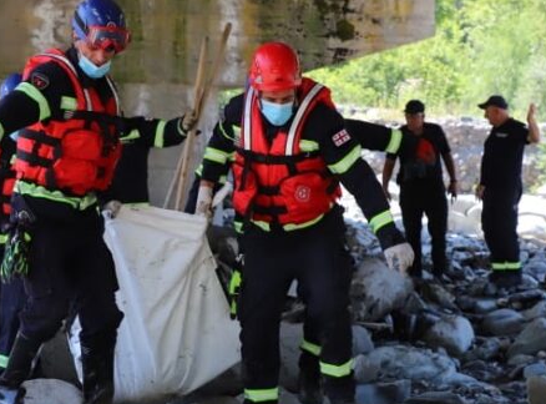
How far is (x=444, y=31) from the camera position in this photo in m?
41.8

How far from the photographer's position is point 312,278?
21.3 ft

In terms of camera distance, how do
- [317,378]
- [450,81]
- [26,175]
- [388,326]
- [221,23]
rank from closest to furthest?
[26,175] < [317,378] < [388,326] < [221,23] < [450,81]

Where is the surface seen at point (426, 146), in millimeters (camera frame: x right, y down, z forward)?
(1326, -478, 12321)

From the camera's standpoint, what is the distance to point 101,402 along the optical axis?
21.7 ft

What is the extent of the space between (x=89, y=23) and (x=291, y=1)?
6.32 meters

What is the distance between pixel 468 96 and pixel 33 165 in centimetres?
3103

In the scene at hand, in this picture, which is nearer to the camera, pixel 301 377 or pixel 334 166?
pixel 334 166

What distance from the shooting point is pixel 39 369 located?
7323 mm

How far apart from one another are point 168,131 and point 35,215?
85cm

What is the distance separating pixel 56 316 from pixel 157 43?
6.08 m

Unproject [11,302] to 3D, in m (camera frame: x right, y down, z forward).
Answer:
(-1.23, 0.47, 6.72)

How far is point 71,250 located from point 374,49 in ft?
22.6

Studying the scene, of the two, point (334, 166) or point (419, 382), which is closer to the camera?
point (334, 166)

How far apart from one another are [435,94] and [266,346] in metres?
29.6

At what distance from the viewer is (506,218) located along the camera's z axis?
1214 centimetres

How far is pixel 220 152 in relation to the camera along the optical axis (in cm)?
664

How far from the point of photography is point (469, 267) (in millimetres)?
13893

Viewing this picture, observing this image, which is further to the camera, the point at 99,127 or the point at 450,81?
the point at 450,81

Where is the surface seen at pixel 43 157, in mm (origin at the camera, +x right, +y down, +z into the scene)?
(-988, -190, 6128)

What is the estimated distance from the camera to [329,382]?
273 inches

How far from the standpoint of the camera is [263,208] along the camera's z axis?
6.38 metres

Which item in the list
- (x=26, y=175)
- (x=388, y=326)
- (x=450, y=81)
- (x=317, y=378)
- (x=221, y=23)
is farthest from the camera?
(x=450, y=81)
